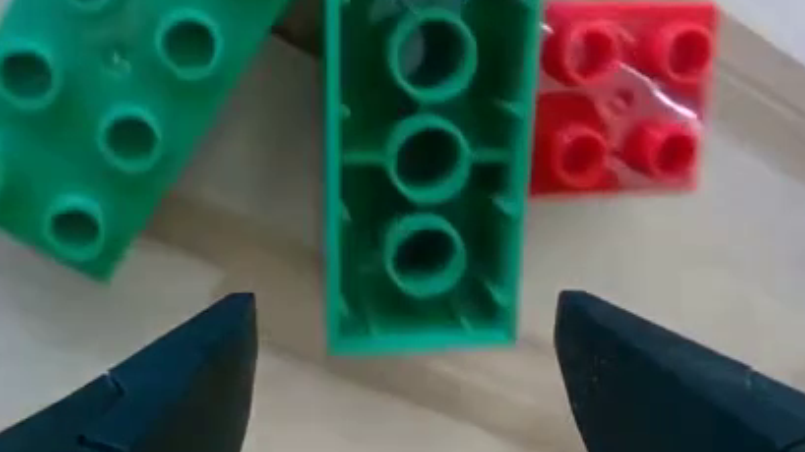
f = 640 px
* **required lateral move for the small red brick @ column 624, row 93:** right
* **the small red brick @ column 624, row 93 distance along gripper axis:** 0.8 cm
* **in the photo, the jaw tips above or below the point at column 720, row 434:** above
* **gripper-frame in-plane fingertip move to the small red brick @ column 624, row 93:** right 3.1 cm, then up 3.8 cm
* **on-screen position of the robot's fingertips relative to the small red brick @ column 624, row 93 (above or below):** below
